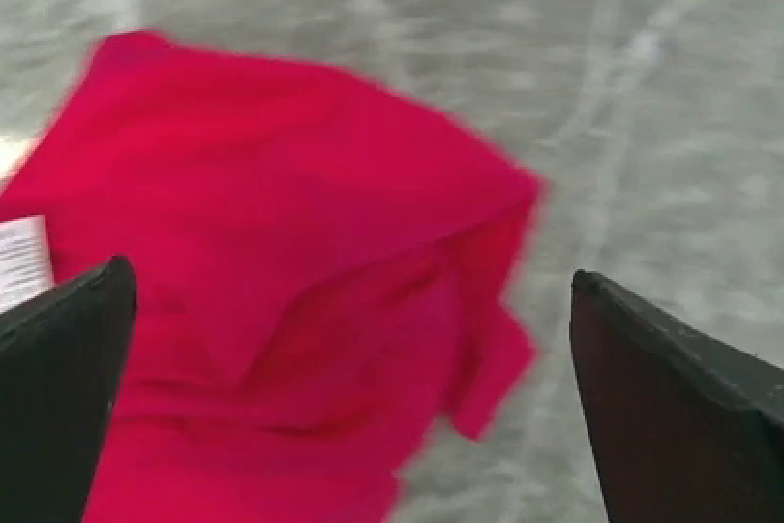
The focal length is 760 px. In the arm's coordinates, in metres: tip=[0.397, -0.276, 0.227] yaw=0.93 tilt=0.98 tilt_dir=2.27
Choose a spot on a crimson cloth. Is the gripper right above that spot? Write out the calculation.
Crimson cloth: at (320, 237)
Spot straight below the gripper: (257, 266)
Error right in the image ≈ 0.020 m
Error up in the image ≈ 0.010 m
Image right, in the arm's axes = (cos(yaw), sin(yaw)) = (cos(0.93), sin(0.93)) = (0.598, 0.802)
Image up, in the arm's axes = (-sin(yaw), cos(yaw)) = (-0.802, 0.598)
Move = error right × image right + error up × image up = 0.020 × (0.598, 0.802) + 0.010 × (-0.802, 0.598) = (0.004, 0.022) m
Target = tip + move = (0.397, -0.276) + (0.004, 0.022) = (0.401, -0.254) m
Distance to move = √(0.004² + 0.022²) = 0.022 m
Lined up (within 0.02 m)? 0.022 ≥ 0.02, so no
